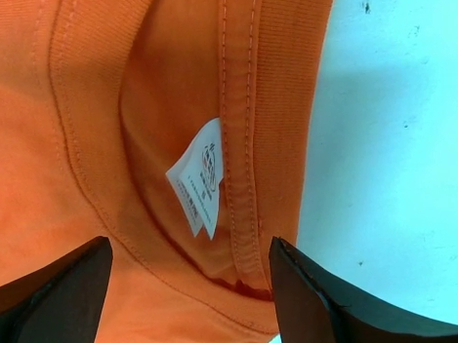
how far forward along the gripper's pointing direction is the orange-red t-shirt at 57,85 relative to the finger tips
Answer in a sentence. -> The forward offset of the orange-red t-shirt at 57,85 from the gripper's fingertips along the gripper's pointing direction is 1.6 cm.
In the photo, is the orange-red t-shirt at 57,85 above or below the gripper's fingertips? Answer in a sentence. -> The orange-red t-shirt at 57,85 appears above the gripper's fingertips in the photo.
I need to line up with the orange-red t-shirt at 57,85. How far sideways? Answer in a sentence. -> The side-to-side move that centers the gripper on the orange-red t-shirt at 57,85 is 3.8 cm left.
